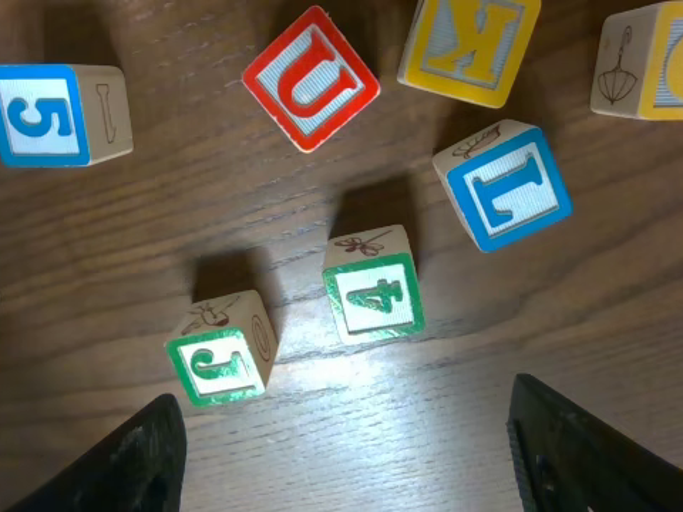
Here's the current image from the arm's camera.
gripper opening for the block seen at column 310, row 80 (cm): 3.0
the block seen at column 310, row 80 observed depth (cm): 13.2
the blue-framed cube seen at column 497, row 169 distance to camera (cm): 13.8
